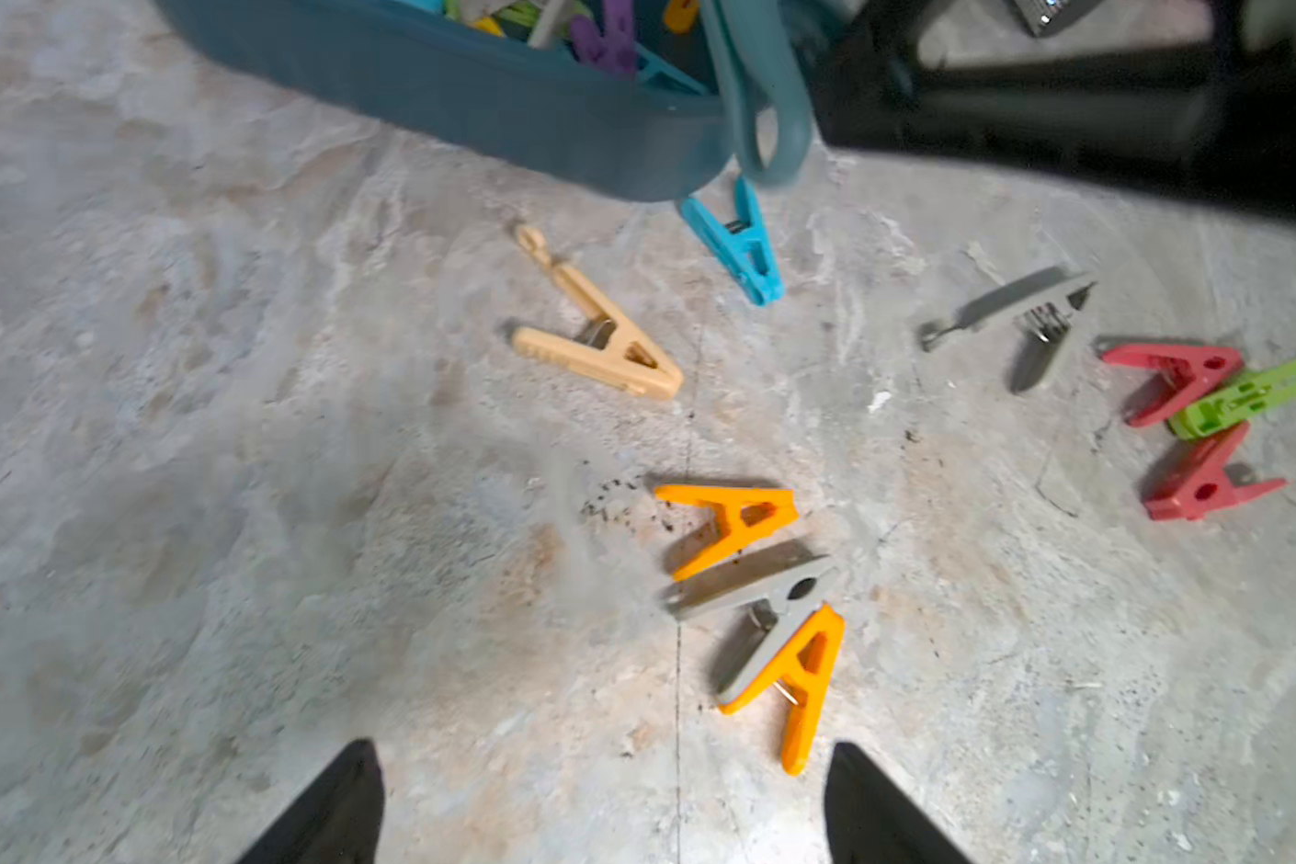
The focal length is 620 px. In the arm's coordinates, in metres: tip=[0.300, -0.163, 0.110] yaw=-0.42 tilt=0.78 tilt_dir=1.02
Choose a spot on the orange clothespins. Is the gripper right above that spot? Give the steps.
Orange clothespins: at (735, 522)
Going straight down, the gripper lands at: (561, 682)
Offset right in the picture ~ 0.055 m
Offset up in the picture ~ 0.045 m
Picture right, in the arm's axes = (cos(yaw), sin(yaw)) = (cos(-0.42), sin(-0.42)) = (0.913, -0.408)
Picture up, in the arm's axes = (-sin(yaw), cos(yaw)) = (0.408, 0.913)
Move = offset right * picture right + offset up * picture up = 0.055 * (0.913, -0.408) + 0.045 * (0.408, 0.913) = (0.069, 0.019) m
New position = tip + move = (0.300, -0.163) + (0.069, 0.019) = (0.369, -0.144) m
Distance to move = sqrt(0.069**2 + 0.019**2) = 0.072 m
Lined up (within 0.02 m)? 0.072 >= 0.02, so no
